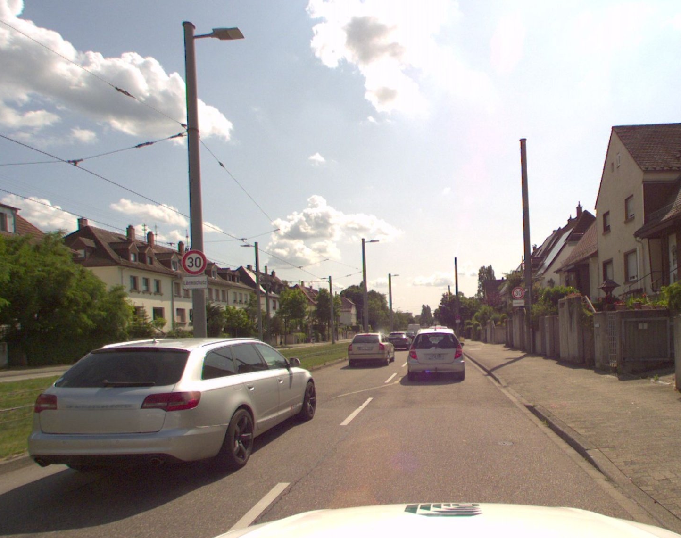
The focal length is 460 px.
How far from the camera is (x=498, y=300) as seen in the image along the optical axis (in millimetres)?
59687

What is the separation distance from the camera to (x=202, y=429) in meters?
4.67

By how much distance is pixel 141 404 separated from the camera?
172 inches

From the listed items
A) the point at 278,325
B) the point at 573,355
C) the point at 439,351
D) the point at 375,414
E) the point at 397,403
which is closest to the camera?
the point at 375,414

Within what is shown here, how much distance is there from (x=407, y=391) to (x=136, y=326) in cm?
4085

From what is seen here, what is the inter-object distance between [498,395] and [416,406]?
241cm

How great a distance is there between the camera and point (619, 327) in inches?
436

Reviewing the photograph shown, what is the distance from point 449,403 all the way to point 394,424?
7.70 feet

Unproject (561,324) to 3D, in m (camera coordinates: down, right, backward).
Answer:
(2.11, 8.84, -16.82)

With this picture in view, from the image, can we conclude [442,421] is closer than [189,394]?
No

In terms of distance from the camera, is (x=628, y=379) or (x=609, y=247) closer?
(x=628, y=379)

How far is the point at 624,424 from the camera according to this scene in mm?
5573

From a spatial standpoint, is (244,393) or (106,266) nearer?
(244,393)

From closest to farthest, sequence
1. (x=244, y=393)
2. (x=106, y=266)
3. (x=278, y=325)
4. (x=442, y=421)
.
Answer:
(x=244, y=393), (x=442, y=421), (x=106, y=266), (x=278, y=325)

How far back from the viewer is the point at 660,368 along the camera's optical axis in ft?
33.7

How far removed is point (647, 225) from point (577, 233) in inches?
851

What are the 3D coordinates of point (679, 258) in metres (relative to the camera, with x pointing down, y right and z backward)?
(-0.55, 12.89, -15.40)

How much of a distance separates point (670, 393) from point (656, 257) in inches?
465

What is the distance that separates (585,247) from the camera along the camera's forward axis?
28.6 meters

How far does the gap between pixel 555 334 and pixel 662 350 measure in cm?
790

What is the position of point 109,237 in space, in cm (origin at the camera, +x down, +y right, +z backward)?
(-278, -2299, -5441)

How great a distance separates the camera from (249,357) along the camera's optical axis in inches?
247

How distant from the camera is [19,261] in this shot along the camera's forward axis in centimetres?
3123
